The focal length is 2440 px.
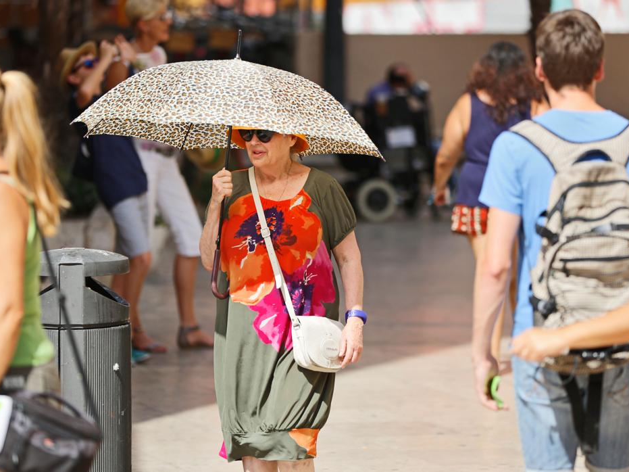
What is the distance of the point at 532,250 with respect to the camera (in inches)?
280

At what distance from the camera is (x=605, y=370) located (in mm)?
6908

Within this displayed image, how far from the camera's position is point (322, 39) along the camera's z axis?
138 ft

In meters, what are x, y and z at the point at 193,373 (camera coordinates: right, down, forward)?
(-0.73, 0.83, 14.72)

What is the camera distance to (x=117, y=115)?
8.76 metres

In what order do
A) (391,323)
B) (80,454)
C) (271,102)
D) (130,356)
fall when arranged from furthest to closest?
(391,323) → (130,356) → (271,102) → (80,454)

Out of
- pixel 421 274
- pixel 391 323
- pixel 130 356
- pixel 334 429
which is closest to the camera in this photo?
pixel 130 356

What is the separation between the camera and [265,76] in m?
8.73

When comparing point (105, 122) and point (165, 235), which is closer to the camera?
point (105, 122)

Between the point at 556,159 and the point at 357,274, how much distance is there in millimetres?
1973

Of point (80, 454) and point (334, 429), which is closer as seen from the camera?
point (80, 454)

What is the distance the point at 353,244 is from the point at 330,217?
0.73ft

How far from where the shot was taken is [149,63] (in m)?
15.7

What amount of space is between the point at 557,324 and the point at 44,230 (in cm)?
145

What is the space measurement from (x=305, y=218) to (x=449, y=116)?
248 inches

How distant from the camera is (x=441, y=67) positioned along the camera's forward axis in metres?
42.9

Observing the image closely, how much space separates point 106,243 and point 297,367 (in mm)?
10611

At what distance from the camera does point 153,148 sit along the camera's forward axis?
50.6 ft

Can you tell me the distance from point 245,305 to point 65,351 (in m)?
1.45

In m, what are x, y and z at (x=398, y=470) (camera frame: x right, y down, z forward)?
(0.38, 1.07, 11.11)

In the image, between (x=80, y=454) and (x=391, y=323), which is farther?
(x=391, y=323)

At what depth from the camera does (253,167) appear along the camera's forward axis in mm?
8679

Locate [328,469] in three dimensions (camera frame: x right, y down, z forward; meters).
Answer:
(0.06, 1.07, 11.16)
